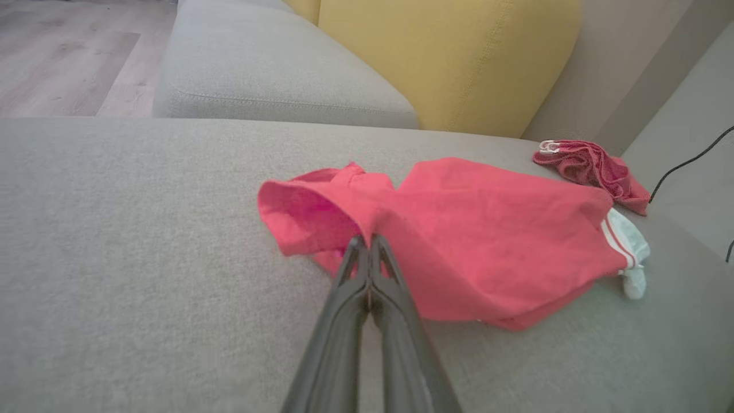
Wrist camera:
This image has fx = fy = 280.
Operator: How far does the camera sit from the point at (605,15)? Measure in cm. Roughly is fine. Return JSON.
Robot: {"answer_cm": 62}
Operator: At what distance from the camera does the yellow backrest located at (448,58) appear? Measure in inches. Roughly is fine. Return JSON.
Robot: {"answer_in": 26}
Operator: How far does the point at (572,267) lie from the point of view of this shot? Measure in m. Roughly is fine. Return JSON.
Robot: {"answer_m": 0.21}
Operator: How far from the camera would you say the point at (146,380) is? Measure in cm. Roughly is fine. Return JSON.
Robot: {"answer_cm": 13}
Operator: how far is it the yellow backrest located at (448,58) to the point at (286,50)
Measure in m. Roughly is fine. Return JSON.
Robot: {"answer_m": 0.40}
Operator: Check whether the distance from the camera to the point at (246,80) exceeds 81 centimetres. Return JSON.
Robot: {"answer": false}
